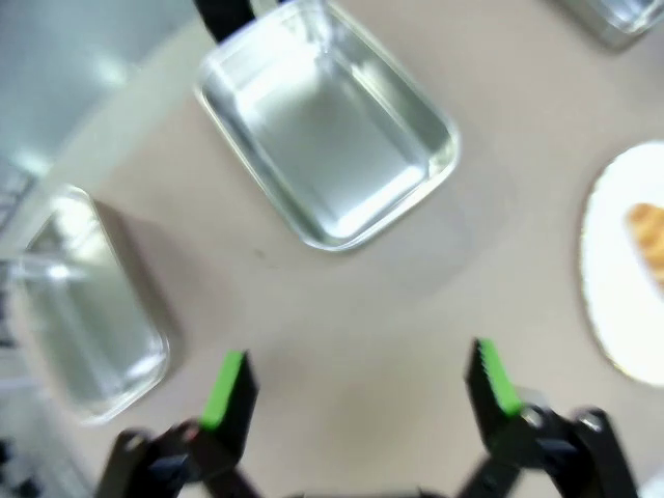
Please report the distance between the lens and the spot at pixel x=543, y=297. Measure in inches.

11in

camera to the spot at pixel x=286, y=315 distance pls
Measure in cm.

30cm

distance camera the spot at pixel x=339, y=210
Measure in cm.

30cm

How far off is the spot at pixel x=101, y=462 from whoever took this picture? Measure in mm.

310mm

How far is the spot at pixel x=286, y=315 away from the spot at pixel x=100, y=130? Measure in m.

1.66m

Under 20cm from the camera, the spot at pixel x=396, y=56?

nope

